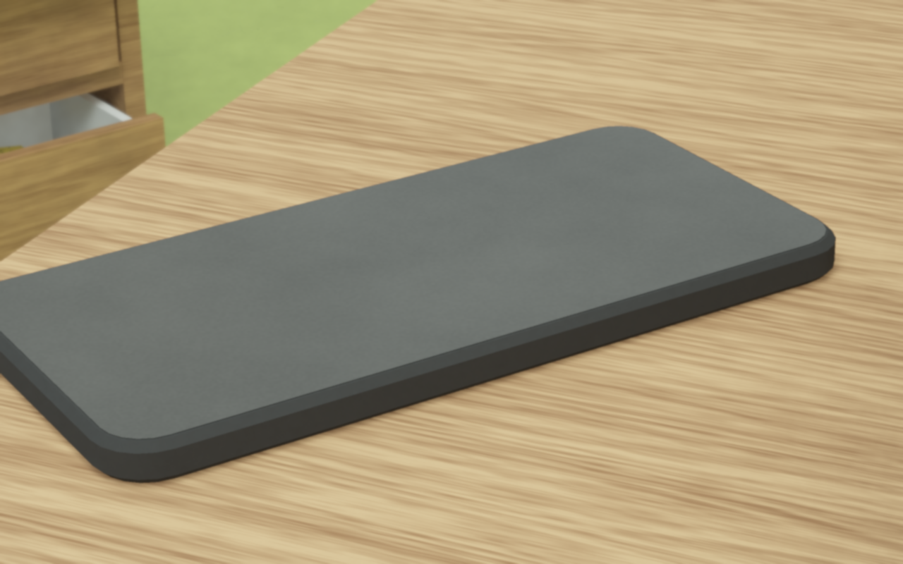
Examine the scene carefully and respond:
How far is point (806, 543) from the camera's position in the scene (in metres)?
0.388

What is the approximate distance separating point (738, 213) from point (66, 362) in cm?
13.8

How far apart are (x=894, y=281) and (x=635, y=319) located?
5.7cm

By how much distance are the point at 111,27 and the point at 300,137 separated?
1.298m

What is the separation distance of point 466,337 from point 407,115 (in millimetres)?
130

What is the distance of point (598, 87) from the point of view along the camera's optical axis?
571 mm

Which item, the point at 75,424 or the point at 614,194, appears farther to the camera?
the point at 614,194

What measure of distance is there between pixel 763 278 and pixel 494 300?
0.053 metres

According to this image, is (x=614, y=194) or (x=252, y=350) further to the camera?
(x=614, y=194)

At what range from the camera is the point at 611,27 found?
1.997 feet

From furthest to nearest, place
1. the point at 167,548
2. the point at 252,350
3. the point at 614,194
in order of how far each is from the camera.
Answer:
the point at 614,194, the point at 252,350, the point at 167,548

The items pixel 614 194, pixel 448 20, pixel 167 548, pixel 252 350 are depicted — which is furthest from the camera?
pixel 448 20

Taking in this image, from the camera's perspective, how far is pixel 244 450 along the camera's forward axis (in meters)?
0.414

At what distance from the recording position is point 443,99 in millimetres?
566

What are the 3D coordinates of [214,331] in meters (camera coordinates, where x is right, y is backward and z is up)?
(-0.043, -0.441, -0.009)

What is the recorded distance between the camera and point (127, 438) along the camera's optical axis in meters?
0.406

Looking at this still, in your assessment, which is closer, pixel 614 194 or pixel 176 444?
pixel 176 444

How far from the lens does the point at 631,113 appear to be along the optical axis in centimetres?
55.6

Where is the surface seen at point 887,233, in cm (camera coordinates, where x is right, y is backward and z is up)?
(8.8, -49.5, 1.0)

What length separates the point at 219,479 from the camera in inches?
16.14

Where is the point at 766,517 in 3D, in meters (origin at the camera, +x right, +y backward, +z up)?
(0.051, -0.396, -0.038)

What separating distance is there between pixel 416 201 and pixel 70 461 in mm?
106

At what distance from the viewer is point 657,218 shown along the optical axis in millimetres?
483
